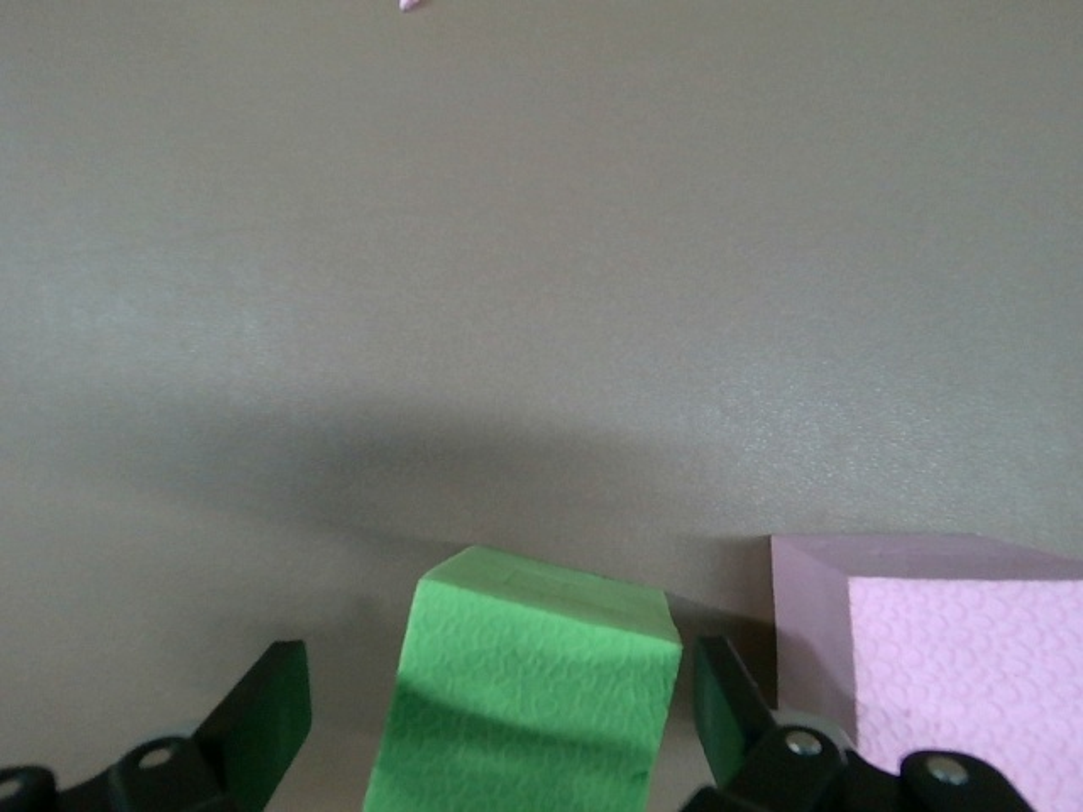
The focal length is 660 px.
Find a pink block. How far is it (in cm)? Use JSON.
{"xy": [923, 641], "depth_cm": 12.5}
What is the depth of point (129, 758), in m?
0.10
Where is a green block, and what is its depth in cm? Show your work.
Location: (538, 667)
Edge pixels: (397, 672), (660, 736)
Span in pixels = sqrt((660 - 397)^2 + (736 - 672)^2) = 271 px
Actual span: about 5.4 cm
Distance from the camera = focal length * actual span / span in pixels = 660 * 5.4 / 271 = 13.2 cm
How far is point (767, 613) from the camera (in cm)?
19.2
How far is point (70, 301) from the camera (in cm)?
22.2
